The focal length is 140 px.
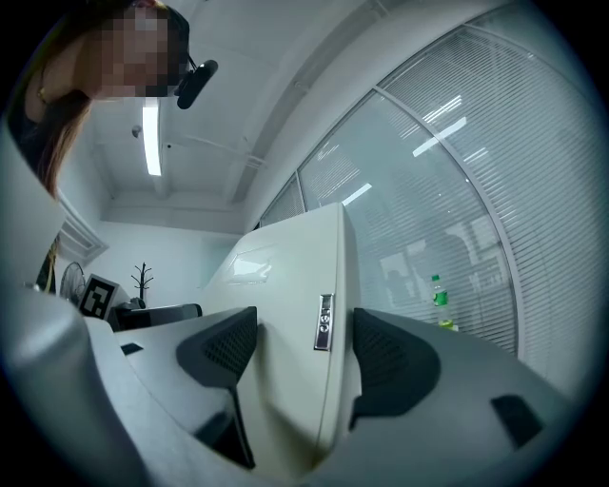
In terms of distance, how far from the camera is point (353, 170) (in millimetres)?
860

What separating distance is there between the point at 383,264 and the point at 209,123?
103.08 inches

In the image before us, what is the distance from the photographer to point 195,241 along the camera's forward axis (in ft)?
6.707

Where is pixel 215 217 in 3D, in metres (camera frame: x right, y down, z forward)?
(-1.884, -0.460, 2.661)

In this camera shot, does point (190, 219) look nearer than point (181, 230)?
No

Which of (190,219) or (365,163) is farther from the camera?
(190,219)

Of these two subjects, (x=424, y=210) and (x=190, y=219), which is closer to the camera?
(x=424, y=210)

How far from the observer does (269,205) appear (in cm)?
181.2

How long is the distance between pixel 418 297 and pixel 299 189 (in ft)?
4.022

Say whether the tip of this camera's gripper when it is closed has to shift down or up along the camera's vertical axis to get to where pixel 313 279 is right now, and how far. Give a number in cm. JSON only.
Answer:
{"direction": "up", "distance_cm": 2.3}

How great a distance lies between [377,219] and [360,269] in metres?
0.296

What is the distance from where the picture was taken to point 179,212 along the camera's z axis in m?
2.235

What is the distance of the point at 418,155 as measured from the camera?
0.544 metres

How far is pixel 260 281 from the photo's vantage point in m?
0.129

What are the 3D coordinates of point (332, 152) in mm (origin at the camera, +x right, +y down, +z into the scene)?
(203, -681, 1013)

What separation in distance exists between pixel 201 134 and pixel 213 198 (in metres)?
1.447

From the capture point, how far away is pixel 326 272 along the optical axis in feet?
0.345

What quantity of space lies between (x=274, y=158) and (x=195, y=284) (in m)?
2.215

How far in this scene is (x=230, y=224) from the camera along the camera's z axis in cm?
279.4

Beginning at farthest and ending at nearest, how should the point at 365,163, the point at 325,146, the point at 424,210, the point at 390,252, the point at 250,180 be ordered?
the point at 250,180 → the point at 325,146 → the point at 365,163 → the point at 390,252 → the point at 424,210

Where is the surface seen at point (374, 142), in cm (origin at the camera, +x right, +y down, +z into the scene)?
(41.8, -60.1, 73.6)

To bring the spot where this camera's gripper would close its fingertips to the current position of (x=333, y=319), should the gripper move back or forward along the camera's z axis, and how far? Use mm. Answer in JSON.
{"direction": "back", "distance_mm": 23}

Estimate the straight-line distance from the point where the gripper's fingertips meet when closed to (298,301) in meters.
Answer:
0.007

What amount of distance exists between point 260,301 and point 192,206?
331.6 cm

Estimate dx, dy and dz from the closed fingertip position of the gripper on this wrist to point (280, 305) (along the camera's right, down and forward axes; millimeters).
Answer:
(-14, 0, 0)

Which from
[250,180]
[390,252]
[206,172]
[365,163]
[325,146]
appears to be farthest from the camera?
[250,180]

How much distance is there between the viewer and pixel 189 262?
186.2cm
